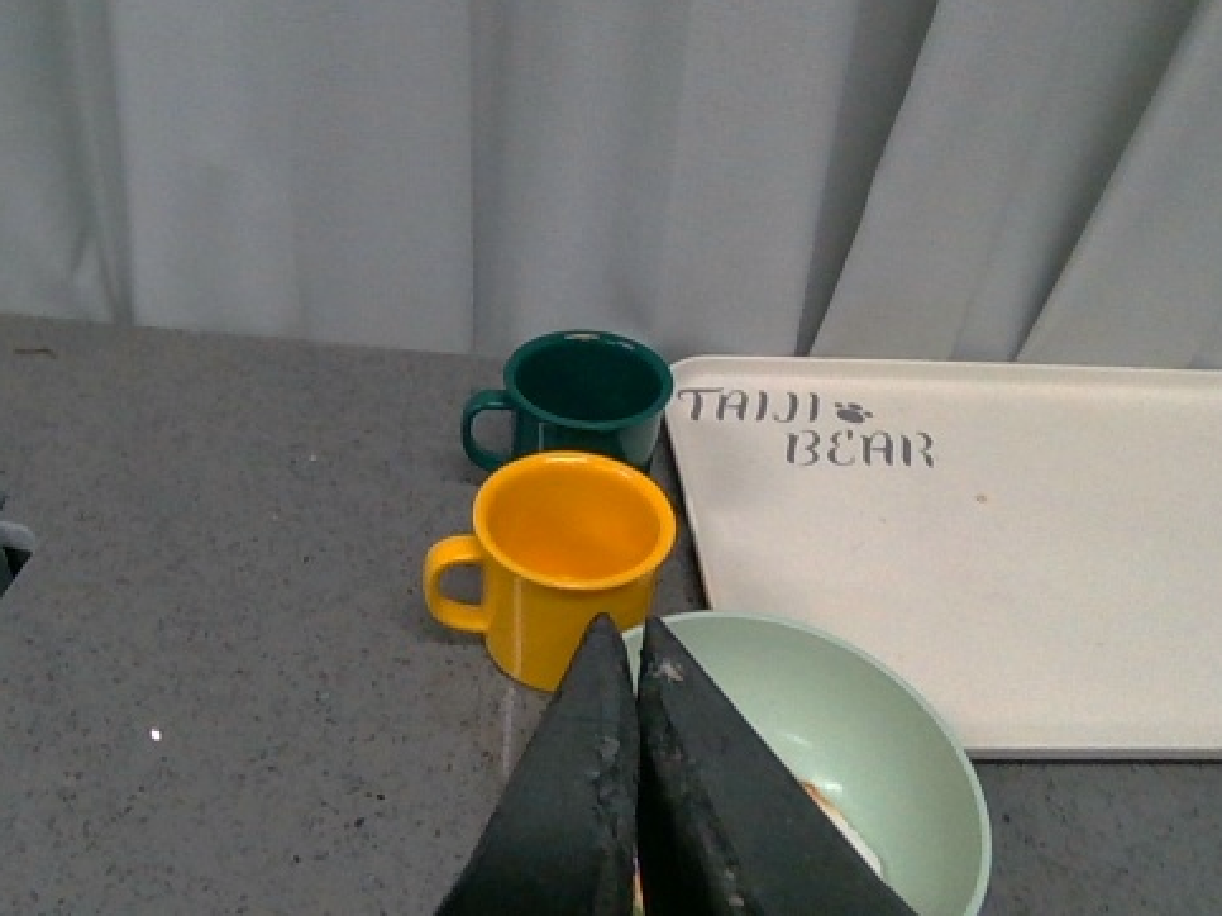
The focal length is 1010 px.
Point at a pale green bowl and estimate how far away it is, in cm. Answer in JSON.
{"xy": [894, 755], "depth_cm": 33.5}
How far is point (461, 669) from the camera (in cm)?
40.7
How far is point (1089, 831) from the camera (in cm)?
36.3
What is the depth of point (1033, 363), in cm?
59.3
